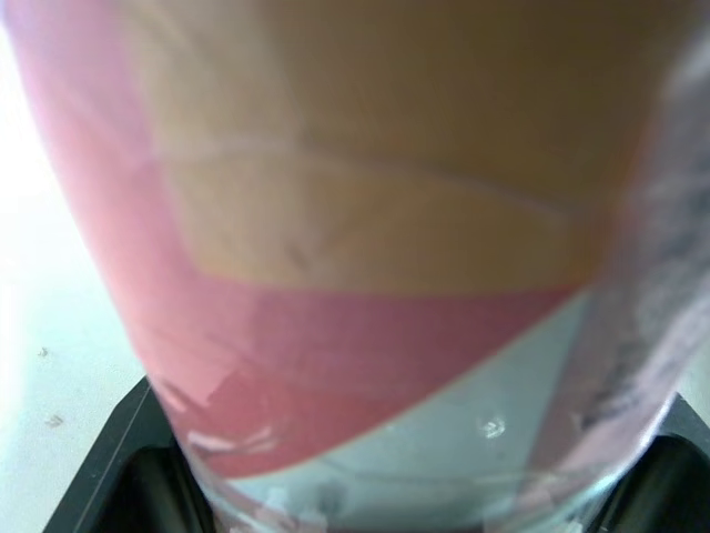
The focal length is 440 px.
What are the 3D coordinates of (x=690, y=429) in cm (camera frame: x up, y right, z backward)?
(-2.5, 5.2, -6.6)

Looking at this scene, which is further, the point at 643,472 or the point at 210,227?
the point at 210,227

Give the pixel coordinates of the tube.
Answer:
(366, 279)

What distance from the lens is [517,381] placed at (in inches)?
3.72

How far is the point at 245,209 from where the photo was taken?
11.3 cm

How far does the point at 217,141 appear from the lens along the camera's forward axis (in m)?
0.120

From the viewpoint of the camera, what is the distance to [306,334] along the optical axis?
10.4 centimetres

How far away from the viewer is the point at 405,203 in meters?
0.112

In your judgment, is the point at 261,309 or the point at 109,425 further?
the point at 261,309

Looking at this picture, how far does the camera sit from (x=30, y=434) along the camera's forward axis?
0.109 meters

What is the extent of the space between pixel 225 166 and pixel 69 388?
71mm

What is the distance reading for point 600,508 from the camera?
7.2 centimetres

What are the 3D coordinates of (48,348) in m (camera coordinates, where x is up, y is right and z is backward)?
(-0.022, -0.083, -0.116)

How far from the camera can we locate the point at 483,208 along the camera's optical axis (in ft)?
0.373

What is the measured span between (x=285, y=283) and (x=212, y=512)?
0.052 m

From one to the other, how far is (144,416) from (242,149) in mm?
73

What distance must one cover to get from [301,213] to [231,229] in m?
0.019
